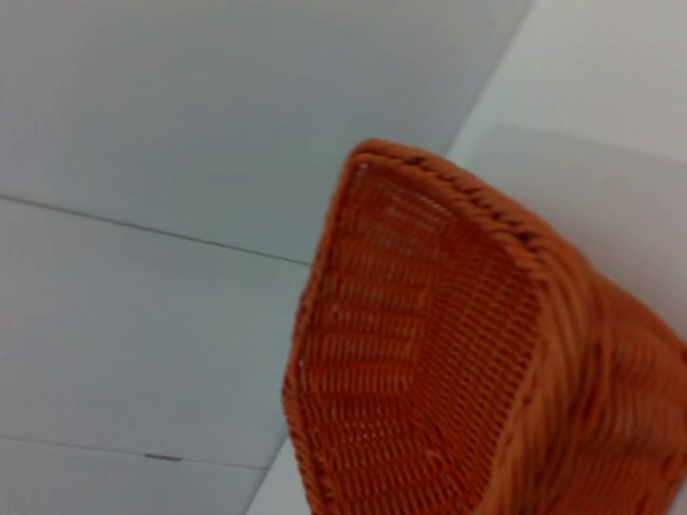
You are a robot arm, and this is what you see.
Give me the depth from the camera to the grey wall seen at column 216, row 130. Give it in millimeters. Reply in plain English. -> The camera is separated from the grey wall seen at column 216, row 130 by 518mm.
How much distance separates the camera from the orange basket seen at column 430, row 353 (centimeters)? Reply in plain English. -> Looking through the camera, the orange basket seen at column 430, row 353 is about 49.5cm away.
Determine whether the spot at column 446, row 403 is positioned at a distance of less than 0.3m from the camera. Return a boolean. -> False
